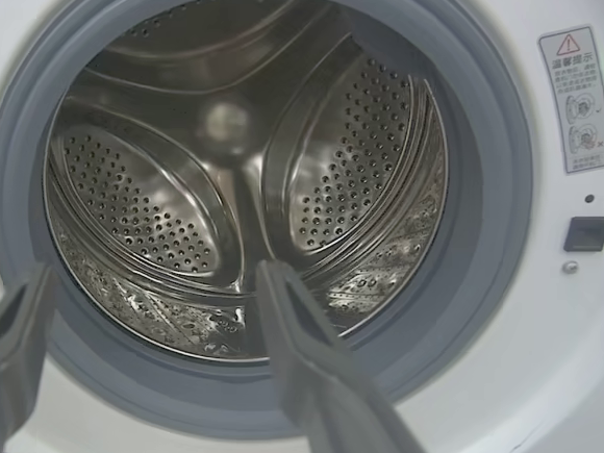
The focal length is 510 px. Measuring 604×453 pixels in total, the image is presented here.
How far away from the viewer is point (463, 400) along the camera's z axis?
402mm

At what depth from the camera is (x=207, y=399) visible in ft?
1.30

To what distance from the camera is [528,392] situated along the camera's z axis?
401 mm

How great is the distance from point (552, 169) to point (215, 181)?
1.602 ft

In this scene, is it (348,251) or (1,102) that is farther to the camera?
(348,251)

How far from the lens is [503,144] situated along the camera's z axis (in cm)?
32.9

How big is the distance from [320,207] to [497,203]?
18.18 inches

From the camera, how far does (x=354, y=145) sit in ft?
2.50

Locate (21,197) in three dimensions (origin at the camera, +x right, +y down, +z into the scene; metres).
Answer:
(-0.178, -0.020, 0.299)

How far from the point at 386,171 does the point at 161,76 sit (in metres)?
0.34

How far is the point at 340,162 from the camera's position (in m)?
0.77

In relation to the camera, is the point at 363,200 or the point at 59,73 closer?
the point at 59,73

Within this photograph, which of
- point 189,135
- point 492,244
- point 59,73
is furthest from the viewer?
point 189,135

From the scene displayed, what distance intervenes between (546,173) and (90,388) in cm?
33.3

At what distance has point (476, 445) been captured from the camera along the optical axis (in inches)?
16.13

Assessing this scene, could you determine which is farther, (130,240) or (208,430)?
(130,240)

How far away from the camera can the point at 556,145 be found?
337mm

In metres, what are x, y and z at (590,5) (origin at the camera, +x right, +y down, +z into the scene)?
(0.146, -0.114, 0.308)

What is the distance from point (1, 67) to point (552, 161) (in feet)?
1.07

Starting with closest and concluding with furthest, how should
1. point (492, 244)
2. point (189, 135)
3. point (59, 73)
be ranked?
point (59, 73), point (492, 244), point (189, 135)

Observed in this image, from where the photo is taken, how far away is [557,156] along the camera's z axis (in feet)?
1.11

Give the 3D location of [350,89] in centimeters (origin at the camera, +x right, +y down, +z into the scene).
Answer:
(6.0, -18.4, 73.3)

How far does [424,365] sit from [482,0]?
0.23 metres
